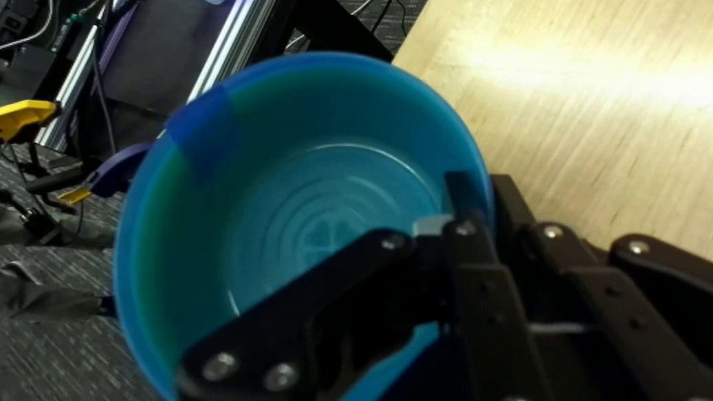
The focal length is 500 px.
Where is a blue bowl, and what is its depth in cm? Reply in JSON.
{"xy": [322, 202], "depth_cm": 19.6}
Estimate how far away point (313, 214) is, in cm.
19.6
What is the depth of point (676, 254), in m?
0.12
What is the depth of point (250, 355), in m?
0.08
